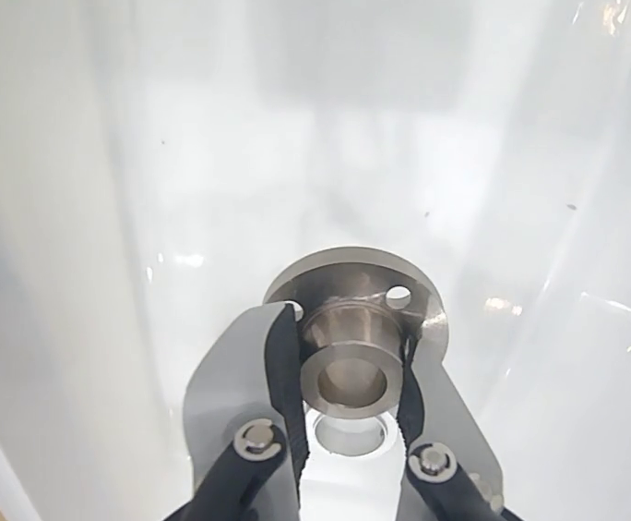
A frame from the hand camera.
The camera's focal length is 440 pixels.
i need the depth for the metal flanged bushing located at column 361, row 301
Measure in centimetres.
Approx. 13 centimetres.
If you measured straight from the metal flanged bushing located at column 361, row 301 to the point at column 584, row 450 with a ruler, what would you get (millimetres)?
Approx. 187 millimetres.
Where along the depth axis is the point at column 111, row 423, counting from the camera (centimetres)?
Approx. 25 centimetres.
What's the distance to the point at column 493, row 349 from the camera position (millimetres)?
Approx. 197 millimetres.
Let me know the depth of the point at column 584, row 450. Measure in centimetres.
Approx. 22 centimetres.
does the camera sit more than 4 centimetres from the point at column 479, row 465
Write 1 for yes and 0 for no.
1
